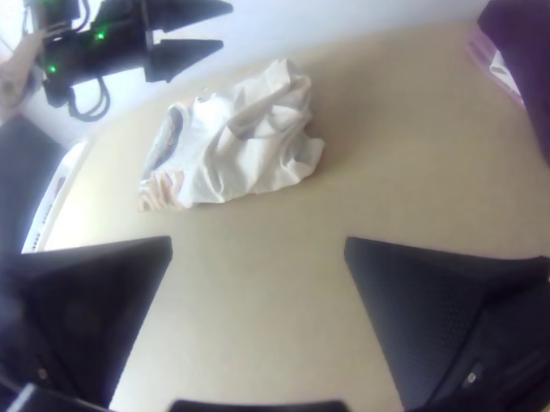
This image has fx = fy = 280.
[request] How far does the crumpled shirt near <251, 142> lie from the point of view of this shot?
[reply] Around 309 mm
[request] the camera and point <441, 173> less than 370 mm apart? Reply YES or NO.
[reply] YES
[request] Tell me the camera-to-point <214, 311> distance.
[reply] Around 300 mm
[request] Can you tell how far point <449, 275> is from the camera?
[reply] Around 54 mm
